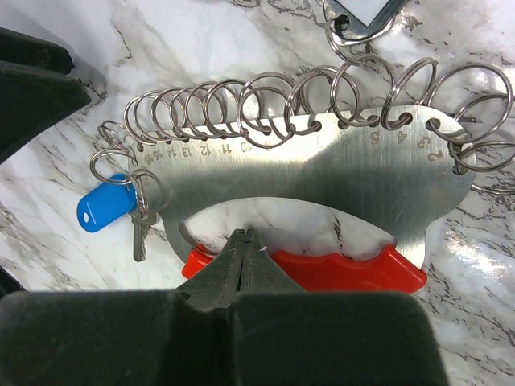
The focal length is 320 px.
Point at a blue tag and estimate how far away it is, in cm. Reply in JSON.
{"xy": [109, 201], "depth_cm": 17.4}
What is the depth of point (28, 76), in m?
0.122
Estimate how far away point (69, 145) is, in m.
0.185
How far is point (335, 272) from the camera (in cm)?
13.3
